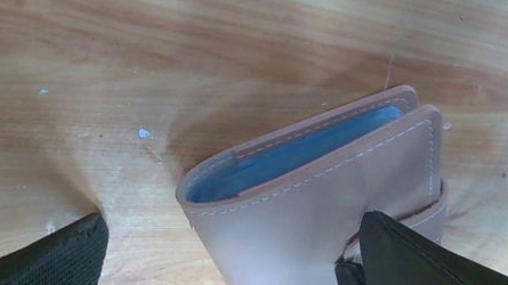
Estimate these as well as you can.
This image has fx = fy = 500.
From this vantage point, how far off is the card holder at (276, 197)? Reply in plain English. The card holder at (276, 197) appears at a camera distance of 140 millimeters.
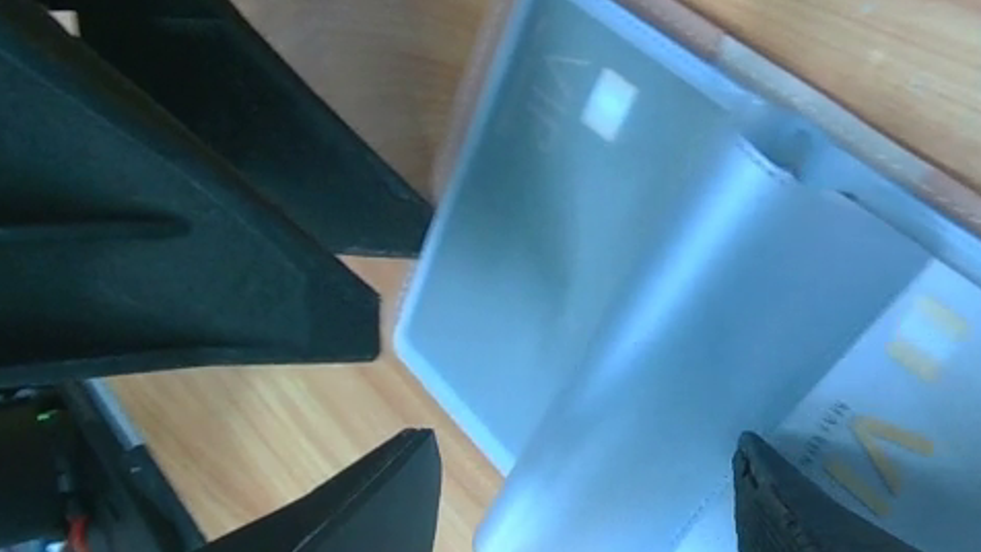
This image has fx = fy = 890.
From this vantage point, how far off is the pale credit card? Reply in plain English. The pale credit card appears at a camera distance of 128 millimeters.
